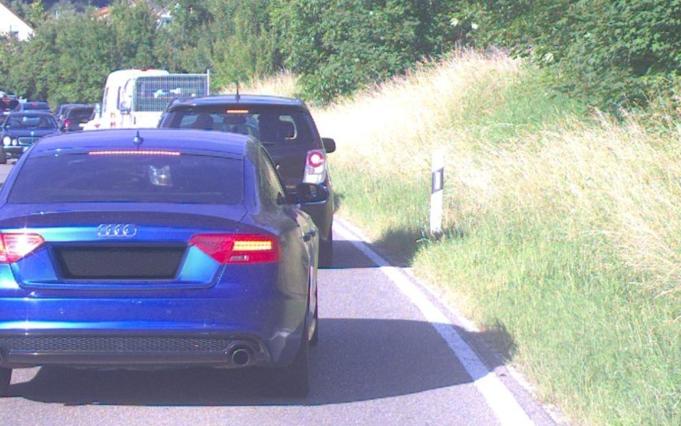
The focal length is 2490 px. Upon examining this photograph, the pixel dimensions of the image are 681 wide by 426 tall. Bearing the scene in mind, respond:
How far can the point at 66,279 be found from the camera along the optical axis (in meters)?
12.0

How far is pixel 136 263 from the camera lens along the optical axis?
12.0 m

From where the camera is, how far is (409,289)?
20735 millimetres

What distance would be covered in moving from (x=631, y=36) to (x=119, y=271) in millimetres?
23923

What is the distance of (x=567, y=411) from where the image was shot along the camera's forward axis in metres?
12.7

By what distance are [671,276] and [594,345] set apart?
13.7 feet

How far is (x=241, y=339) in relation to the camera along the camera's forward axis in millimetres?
11916

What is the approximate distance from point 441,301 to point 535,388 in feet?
19.2

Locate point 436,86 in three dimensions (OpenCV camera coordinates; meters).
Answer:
(2.67, -3.47, 68.69)

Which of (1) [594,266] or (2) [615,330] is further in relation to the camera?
(1) [594,266]

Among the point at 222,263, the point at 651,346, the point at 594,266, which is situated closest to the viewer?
the point at 222,263

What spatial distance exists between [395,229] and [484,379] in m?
15.1

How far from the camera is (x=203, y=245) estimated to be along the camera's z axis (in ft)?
39.2

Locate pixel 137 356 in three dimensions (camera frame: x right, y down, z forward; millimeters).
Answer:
(-963, 674, 11902)

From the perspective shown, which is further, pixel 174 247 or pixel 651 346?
pixel 651 346

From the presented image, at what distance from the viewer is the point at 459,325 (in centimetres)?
1754

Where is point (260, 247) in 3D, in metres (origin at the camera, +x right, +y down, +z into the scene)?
(-0.38, 0.17, 12.05)

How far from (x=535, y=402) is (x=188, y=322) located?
2.16 meters

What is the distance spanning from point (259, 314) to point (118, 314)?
0.66m

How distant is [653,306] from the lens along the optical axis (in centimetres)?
1649

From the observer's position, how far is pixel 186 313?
11.9 meters

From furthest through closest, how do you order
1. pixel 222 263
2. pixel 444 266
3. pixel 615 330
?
pixel 444 266 > pixel 615 330 > pixel 222 263

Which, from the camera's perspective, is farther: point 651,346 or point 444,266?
point 444,266
